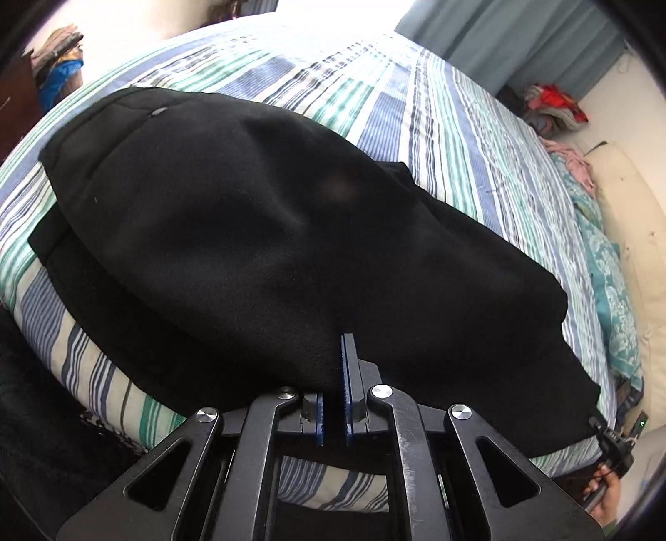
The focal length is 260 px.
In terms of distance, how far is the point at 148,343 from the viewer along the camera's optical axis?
110mm

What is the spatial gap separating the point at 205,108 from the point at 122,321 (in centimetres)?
16.3

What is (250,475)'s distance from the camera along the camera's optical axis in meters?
0.04

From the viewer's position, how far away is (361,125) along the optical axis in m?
0.30

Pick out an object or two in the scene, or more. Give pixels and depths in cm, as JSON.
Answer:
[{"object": "striped bedsheet", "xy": [458, 137], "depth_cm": 42.4}]

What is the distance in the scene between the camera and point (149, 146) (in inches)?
4.69

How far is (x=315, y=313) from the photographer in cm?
13.4

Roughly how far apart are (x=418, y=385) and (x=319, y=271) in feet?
0.32

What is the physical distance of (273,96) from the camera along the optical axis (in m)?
0.28

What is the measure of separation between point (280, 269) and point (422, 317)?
0.304 feet

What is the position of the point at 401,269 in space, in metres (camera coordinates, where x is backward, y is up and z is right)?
(-0.158, 0.004, 0.045)

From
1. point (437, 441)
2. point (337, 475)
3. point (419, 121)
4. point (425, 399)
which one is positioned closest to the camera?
point (437, 441)

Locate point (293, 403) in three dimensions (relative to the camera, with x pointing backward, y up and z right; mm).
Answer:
(-74, -41, -12)

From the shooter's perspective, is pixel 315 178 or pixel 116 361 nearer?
pixel 116 361

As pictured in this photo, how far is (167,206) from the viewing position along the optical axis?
0.12 m

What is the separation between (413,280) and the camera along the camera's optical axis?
0.16 m

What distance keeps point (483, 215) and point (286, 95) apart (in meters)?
0.33
